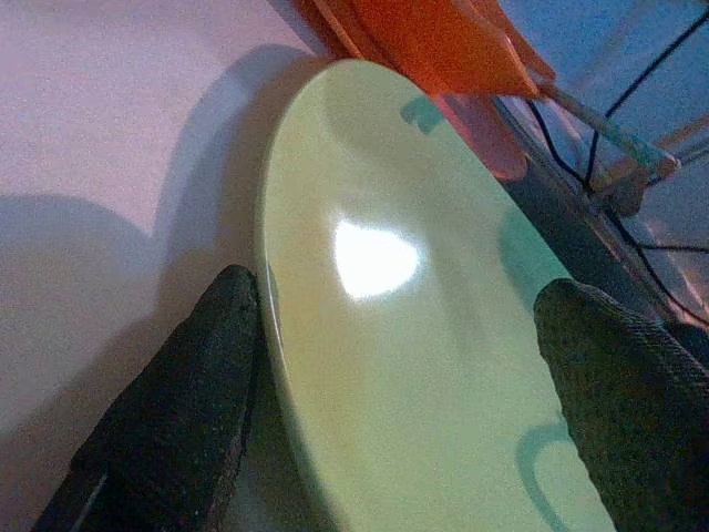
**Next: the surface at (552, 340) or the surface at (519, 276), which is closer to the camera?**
surface at (552, 340)

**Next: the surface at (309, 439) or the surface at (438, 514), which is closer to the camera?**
surface at (309, 439)

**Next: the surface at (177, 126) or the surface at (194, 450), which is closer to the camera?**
surface at (194, 450)

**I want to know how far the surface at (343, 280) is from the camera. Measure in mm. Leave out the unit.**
133

